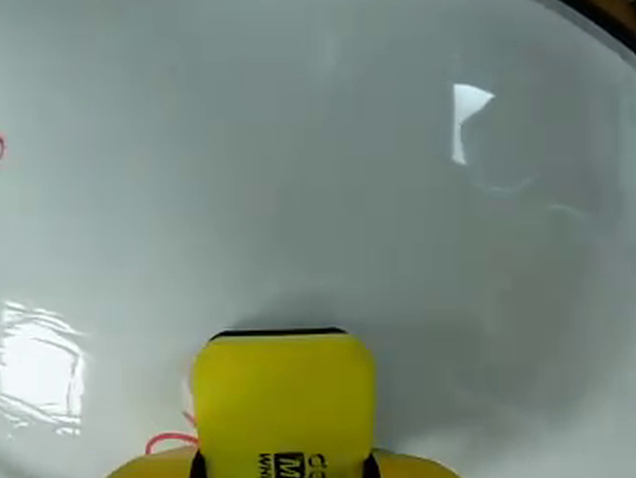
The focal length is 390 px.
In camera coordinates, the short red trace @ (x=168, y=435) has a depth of 11.8 centimeters.
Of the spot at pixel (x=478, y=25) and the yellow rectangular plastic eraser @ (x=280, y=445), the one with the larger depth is the spot at pixel (x=478, y=25).
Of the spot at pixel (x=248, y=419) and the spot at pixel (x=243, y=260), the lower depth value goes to the spot at pixel (x=248, y=419).
